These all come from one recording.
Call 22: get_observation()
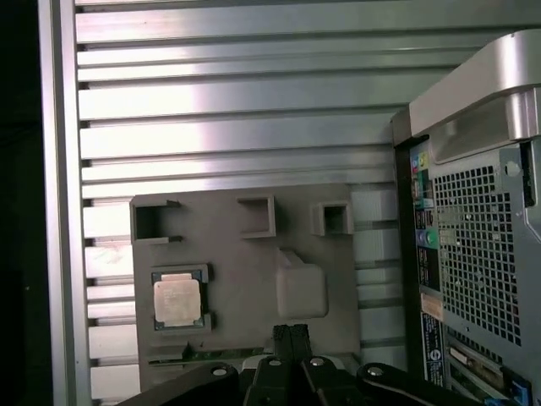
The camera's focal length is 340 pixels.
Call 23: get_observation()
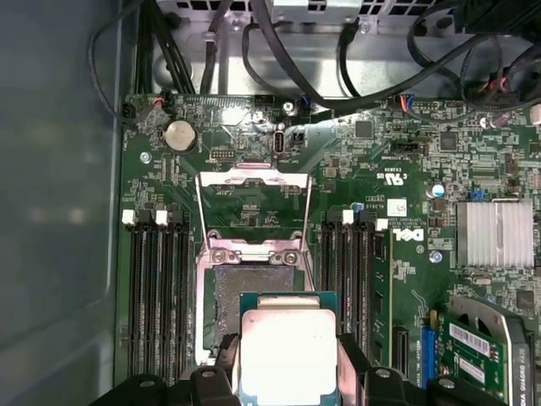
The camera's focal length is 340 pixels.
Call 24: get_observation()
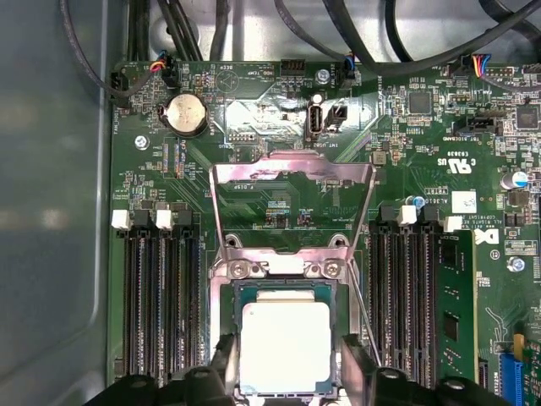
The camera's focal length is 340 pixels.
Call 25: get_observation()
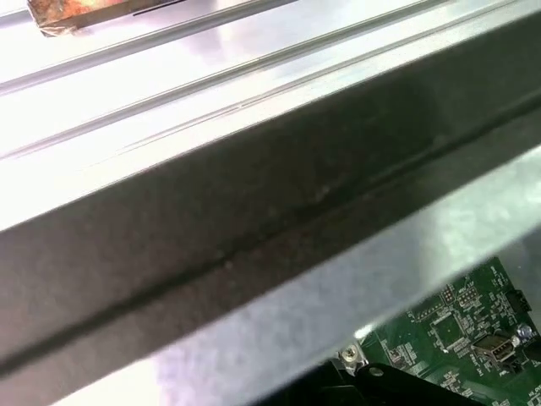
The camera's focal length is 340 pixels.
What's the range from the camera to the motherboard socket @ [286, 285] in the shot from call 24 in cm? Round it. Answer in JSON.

{"value_cm": 17}

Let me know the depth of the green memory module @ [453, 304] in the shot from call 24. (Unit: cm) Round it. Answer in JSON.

{"value_cm": 15}

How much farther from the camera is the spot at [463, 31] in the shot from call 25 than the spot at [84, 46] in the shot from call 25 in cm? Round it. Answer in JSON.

{"value_cm": 4}

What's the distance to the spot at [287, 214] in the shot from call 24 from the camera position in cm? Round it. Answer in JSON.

{"value_cm": 18}

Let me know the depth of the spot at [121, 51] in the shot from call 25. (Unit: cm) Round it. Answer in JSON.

{"value_cm": 20}

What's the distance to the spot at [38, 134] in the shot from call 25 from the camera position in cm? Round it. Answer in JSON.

{"value_cm": 18}

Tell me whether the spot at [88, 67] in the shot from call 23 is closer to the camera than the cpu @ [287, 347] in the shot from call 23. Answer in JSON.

{"value": false}

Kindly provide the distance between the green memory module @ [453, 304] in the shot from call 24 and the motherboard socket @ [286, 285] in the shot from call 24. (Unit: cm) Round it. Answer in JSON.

{"value_cm": 8}

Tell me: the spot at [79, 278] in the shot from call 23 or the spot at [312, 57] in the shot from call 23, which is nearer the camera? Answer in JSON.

{"value": "spot at [79, 278] in the shot from call 23"}

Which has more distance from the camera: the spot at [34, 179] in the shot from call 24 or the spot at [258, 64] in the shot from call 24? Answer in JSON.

{"value": "spot at [258, 64] in the shot from call 24"}

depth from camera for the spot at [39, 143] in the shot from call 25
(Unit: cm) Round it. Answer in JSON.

{"value_cm": 18}

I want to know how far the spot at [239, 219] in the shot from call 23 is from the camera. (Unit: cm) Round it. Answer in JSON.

{"value_cm": 22}

